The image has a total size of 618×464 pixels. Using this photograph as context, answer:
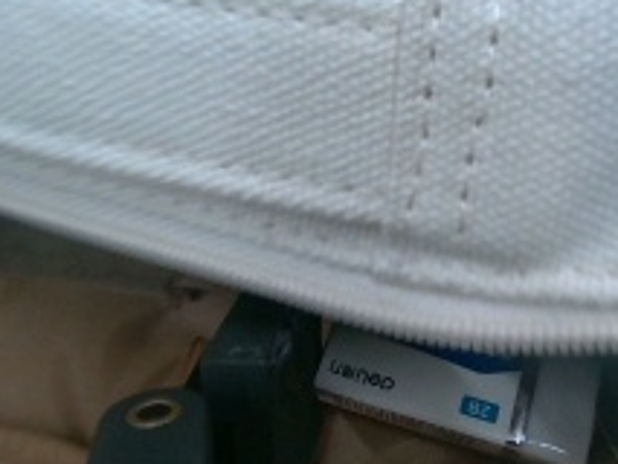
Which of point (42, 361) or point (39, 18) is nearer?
point (39, 18)

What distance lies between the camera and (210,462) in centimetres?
6.1

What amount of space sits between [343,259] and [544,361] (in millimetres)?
46

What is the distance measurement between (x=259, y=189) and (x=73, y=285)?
3.54 inches

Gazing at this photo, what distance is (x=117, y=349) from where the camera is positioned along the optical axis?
0.130 meters

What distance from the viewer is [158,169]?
0.213 ft

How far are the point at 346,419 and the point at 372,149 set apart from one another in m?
0.052

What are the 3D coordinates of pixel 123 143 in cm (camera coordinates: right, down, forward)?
(-1.8, -0.9, 6.6)

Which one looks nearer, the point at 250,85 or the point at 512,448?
the point at 250,85

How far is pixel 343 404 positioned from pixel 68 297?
0.074 m

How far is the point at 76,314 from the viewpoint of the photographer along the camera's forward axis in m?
0.135

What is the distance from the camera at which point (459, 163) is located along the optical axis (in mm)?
53

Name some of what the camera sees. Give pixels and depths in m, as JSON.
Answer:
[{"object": "blue label", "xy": [480, 410], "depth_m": 0.083}]

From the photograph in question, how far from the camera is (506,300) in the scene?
1.81 inches

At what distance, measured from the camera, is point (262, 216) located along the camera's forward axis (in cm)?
6.3

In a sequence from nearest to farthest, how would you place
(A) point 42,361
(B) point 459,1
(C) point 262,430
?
(B) point 459,1 < (C) point 262,430 < (A) point 42,361

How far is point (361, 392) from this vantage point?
8.5 cm

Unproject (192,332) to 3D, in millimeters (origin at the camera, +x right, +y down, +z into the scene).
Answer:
(-20, 18, 117)
